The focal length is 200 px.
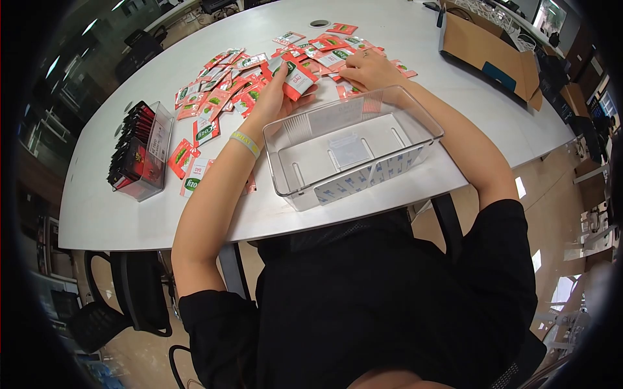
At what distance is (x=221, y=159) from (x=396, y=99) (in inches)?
10.67

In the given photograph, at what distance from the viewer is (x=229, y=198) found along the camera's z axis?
0.24 meters

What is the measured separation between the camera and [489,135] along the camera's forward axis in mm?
283

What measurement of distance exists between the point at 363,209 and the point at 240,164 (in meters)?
0.18

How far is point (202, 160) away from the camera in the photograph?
0.31 metres

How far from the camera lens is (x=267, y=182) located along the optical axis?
0.29 m

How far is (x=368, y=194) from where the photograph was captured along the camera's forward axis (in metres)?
0.27

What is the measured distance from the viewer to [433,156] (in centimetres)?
27.9

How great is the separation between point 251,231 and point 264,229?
0.062ft

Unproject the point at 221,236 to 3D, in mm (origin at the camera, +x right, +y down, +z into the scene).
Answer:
(-134, 75, 237)

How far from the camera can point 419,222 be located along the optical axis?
932 millimetres

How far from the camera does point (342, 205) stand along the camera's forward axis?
268 millimetres

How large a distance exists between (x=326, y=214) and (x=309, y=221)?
26mm

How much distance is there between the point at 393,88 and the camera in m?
0.27

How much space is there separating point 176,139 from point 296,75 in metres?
0.29

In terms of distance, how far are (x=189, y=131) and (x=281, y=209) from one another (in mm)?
276

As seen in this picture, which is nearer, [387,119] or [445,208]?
[387,119]

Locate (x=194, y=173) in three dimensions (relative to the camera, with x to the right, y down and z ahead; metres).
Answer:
(-0.226, -0.013, 0.302)

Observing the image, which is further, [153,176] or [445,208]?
[445,208]

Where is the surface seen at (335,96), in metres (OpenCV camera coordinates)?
(0.025, -0.150, 0.333)
